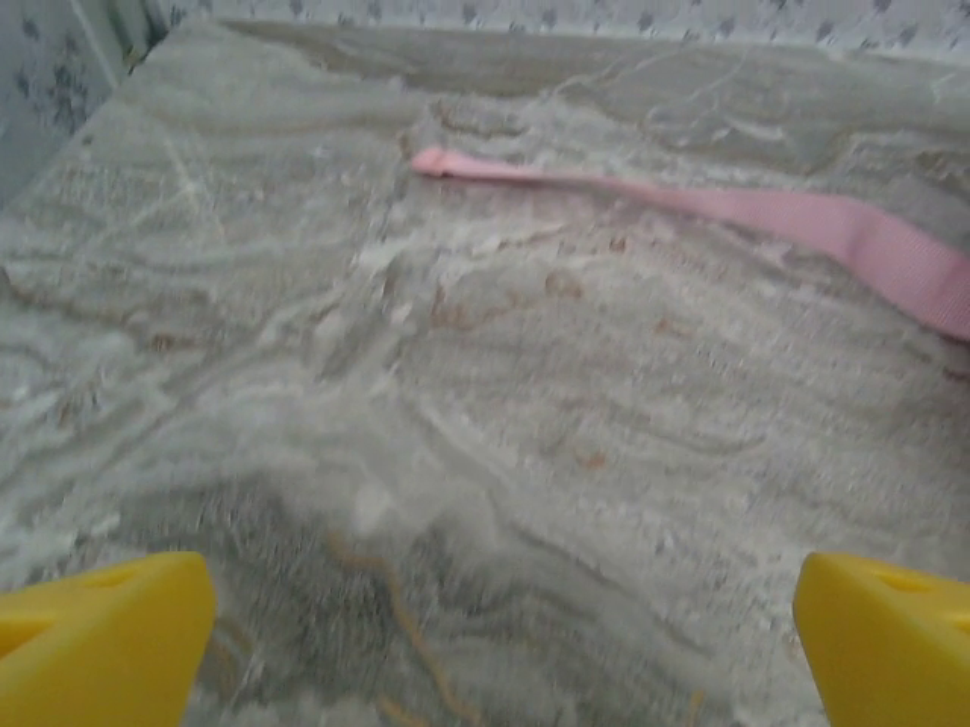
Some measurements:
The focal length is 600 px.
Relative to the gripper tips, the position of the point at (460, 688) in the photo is lower.
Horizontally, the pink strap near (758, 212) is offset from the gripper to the right.
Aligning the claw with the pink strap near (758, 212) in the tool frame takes 0.109 m right and 0.022 m up.
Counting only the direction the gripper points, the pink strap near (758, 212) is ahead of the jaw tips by 0.187 m.
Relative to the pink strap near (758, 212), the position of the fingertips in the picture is lower.
